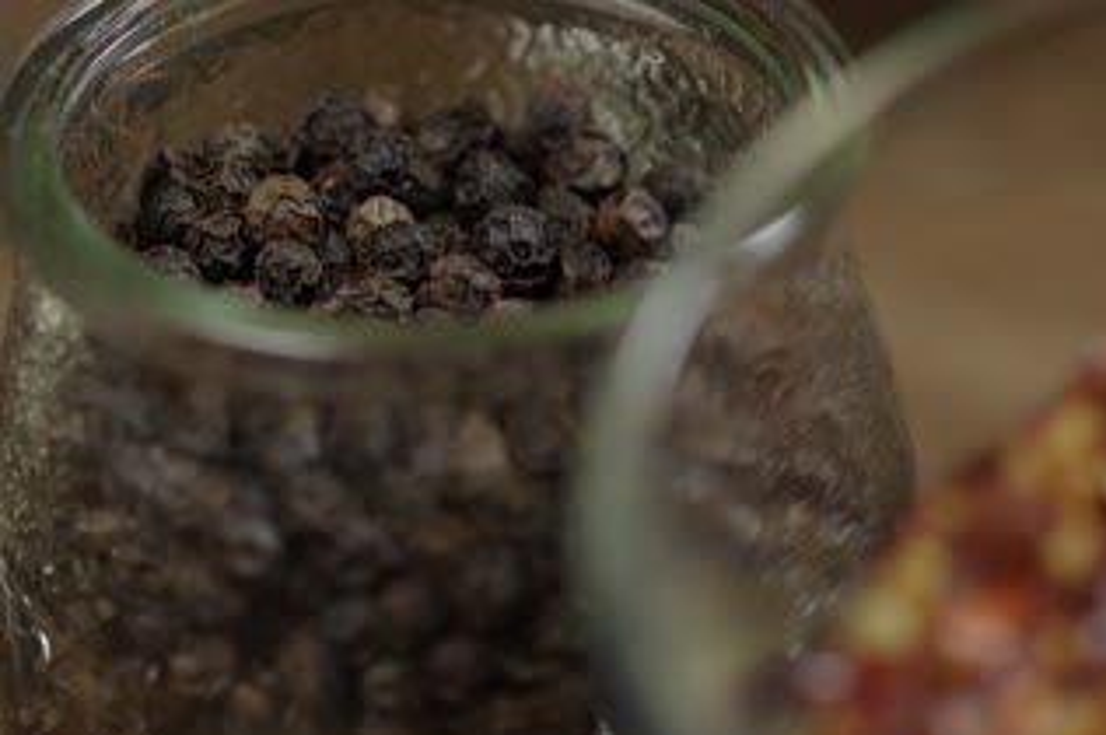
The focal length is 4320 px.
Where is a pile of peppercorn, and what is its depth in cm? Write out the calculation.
Position in the image: (414, 208)
Edges: (134, 222), (694, 201)
Apparent size = √((694 - 134)² + (222 - 201)²) = 560 px
Physical size ≈ 3.3 cm
Distance = focal length · physical size / apparent size = 4320 · 3.3 / 560 = 25.5 cm
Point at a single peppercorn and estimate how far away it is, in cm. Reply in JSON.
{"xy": [369, 299], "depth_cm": 24.6}
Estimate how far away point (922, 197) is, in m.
0.229
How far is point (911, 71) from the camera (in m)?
0.220
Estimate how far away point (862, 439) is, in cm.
24.1
